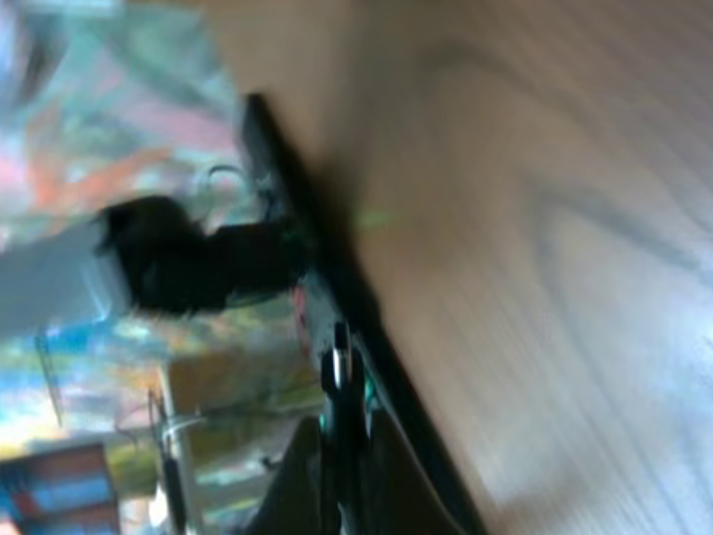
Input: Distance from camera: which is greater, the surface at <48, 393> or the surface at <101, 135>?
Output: surface at <48, 393>
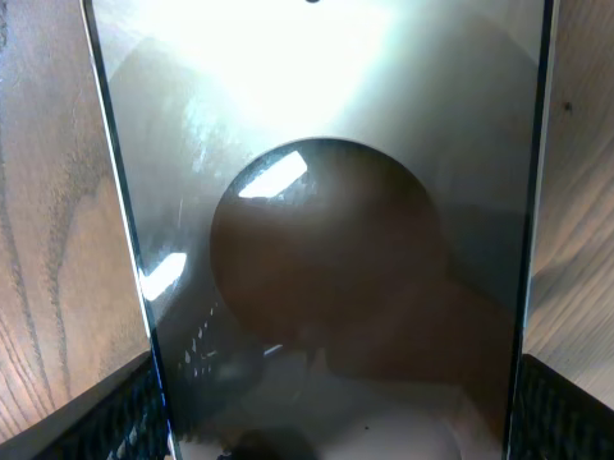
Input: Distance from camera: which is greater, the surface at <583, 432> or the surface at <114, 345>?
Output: surface at <114, 345>
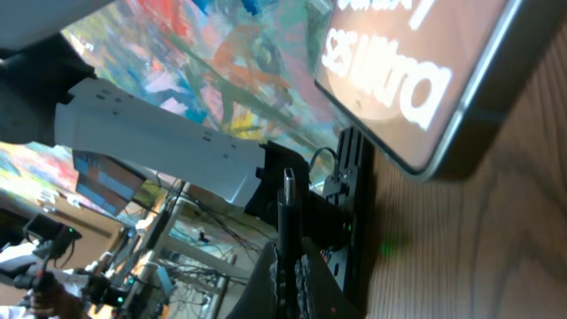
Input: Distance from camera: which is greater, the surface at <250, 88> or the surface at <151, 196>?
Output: surface at <151, 196>
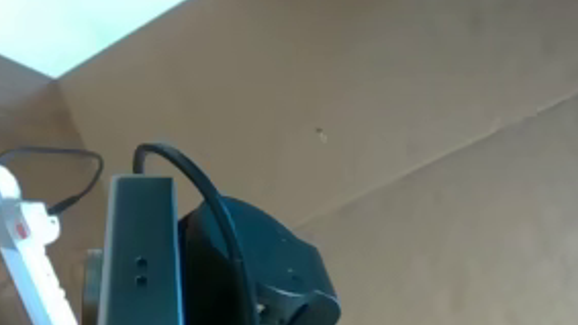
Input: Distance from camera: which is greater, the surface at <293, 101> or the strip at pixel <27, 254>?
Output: surface at <293, 101>
